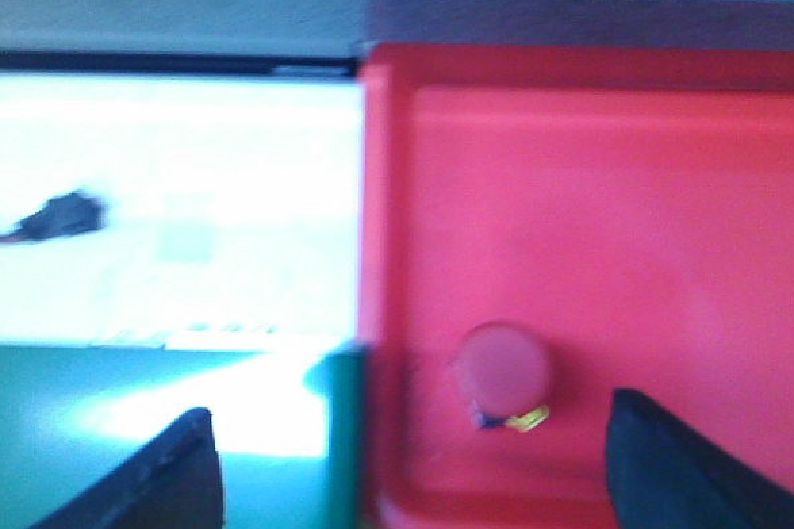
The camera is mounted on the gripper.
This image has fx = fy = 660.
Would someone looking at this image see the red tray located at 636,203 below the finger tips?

No.

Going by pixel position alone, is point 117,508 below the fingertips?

Yes.

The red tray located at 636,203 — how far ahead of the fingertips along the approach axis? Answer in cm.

Something like 24 cm.

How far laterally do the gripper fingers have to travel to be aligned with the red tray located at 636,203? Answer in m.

Something like 0.11 m right.

